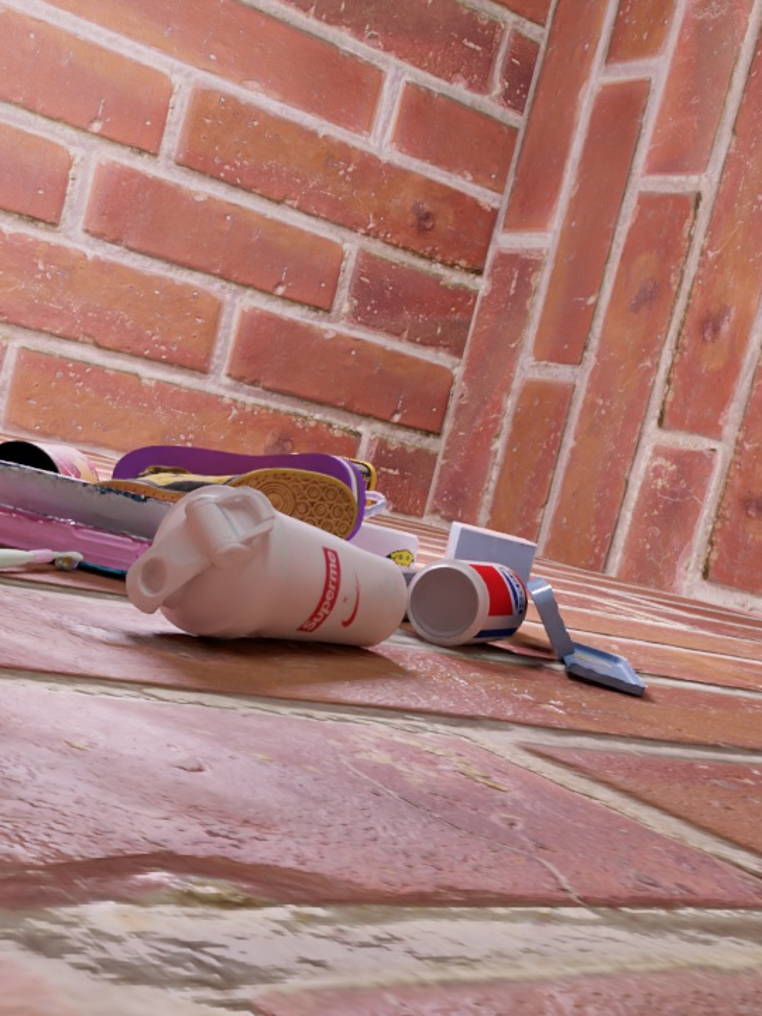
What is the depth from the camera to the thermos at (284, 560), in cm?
85.4
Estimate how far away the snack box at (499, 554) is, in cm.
129.3
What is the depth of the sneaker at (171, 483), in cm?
112.2
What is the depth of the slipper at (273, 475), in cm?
121.0
